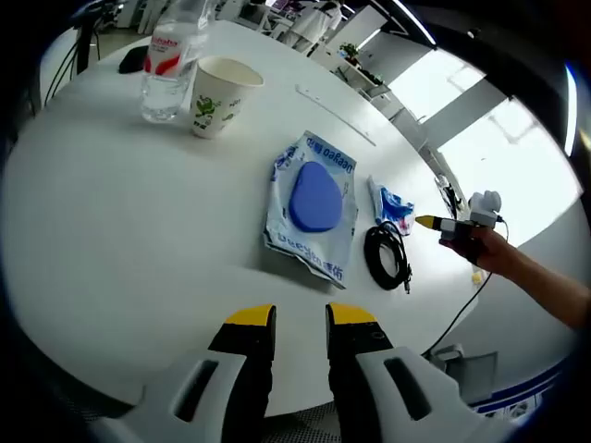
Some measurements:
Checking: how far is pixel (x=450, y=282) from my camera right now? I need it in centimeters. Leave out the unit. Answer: 50.2
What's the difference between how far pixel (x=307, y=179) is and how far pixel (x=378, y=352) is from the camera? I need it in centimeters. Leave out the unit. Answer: 19.1
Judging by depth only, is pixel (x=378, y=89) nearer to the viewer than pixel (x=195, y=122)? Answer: no
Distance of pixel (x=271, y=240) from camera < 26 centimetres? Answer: yes
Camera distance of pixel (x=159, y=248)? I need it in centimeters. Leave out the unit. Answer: 12.6
